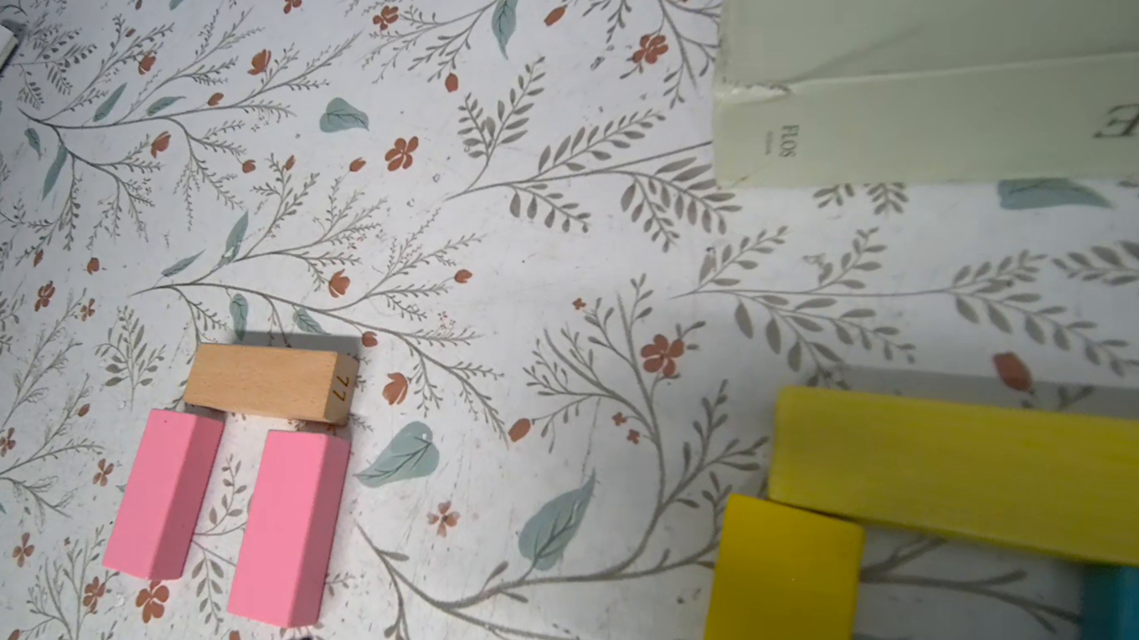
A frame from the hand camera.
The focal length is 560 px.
**For reaching the pale green book, does the pink block located at 279,581 go up or down in the picture?**
up

**If the robot picked up the pale green book, which horizontal direction would it need to carry it to reach the pink block located at 279,581?**
left

**What is the depth of the tan block located at 284,382 relative to the pale green book, as seen from the camera: closer or farther?**
farther

